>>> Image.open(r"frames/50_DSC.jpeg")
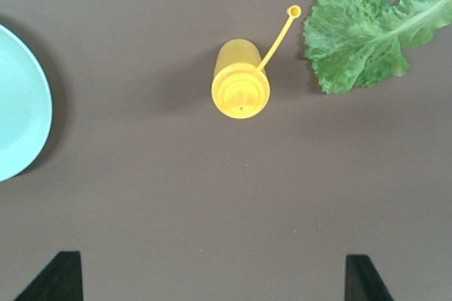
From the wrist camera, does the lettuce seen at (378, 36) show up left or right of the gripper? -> It's right for the lettuce seen at (378, 36).
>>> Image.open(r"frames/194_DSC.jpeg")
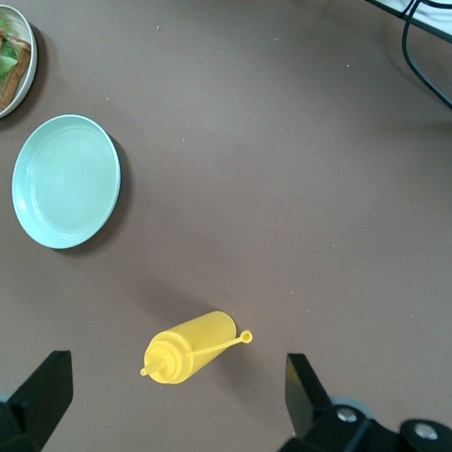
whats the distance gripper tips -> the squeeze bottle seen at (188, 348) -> 6.7 inches away.
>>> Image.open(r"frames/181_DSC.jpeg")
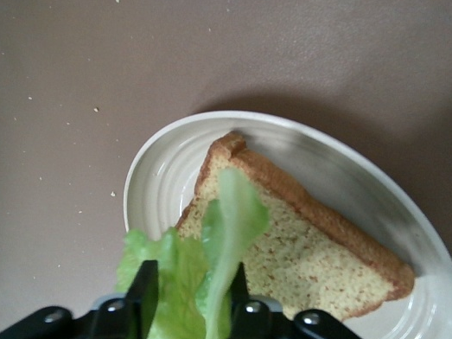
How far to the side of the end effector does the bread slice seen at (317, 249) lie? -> I'd say 2.4 inches to the right.
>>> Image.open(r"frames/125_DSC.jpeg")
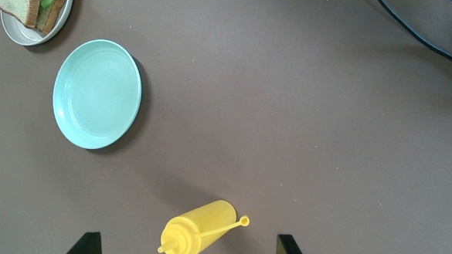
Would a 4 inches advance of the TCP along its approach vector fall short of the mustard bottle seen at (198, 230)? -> Yes.
